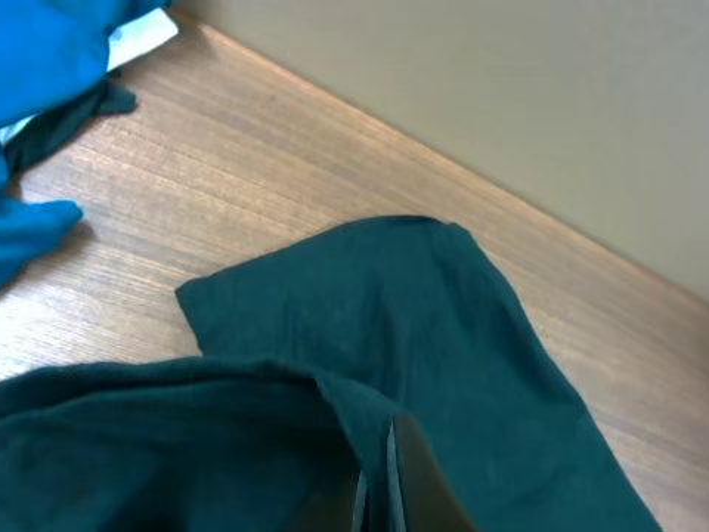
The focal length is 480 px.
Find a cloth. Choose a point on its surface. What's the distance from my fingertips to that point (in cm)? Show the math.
Where the fingertips would meet: at (380, 437), depth ≈ 9.5 cm
Cloth: at (107, 98), depth ≈ 35.0 cm
Ahead = object depth - fingertip depth = 35.0 - 9.5 = 25.5 cm
Right of the fingertips ≈ -20.4 cm
Down from the fingertips ≈ -15.8 cm
Straight-line distance = √(ahead² + right² + down²) = √(25.5² + (-20.4)² + (-15.8)²) = 36.3 cm
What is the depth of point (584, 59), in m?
0.397
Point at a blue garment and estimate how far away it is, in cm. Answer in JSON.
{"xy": [18, 52], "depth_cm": 31.1}
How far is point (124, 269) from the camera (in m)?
0.309
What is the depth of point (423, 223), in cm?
46.1
